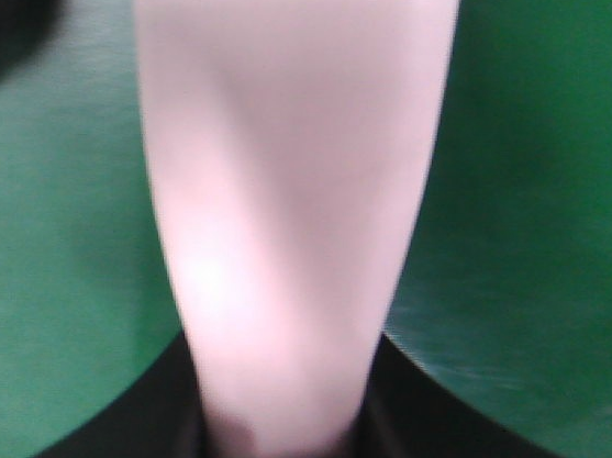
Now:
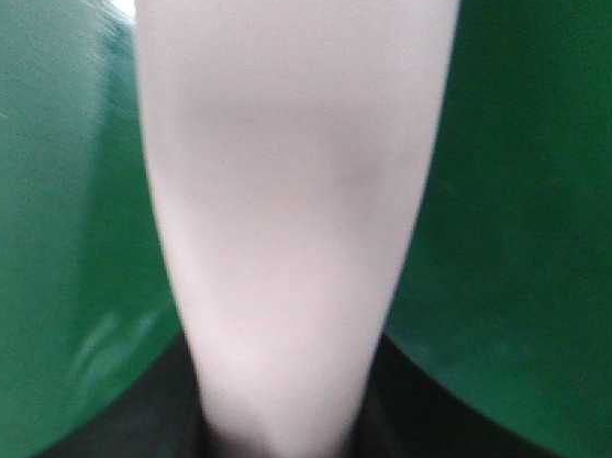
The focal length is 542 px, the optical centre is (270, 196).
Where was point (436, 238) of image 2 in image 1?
[602, 167]
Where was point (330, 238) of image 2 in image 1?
moved
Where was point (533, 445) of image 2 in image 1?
on the gripper
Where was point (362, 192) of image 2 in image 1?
moved
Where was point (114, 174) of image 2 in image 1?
hidden
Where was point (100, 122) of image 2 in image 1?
hidden
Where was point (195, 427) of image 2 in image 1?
on the gripper
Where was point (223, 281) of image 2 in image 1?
moved
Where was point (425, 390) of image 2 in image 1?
on the gripper
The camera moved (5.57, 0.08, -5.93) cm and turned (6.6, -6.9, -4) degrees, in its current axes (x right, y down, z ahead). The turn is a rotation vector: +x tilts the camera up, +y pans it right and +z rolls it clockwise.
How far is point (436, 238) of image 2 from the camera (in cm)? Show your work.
Match in image 1: (602, 167)
Lens distortion: small
With the camera's turn undone = (602, 167) rotated by (-6.6, 6.9, 4) degrees = (700, 258)
Shift in x = 700 - 436 = 264 px
Pixels from centre = 700 - 270 = 430 px
Depth = (focal length * move right - pixels from centre * move ahead) / shift = (542 * 5.57 - 430 * (-5.93)) / 264 = (3018.94 - (-2549.9)) / 264 = 5568.84 / 264 = 21.1 cm
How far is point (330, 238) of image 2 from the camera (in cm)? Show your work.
Match in image 1: it moved, so can't triangulate
Depth by eye: about 7.5 cm
